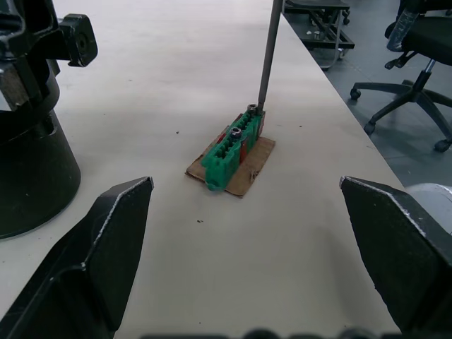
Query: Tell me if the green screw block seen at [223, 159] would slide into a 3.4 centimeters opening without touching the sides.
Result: Yes
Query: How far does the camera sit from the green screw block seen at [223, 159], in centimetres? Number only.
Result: 11.5
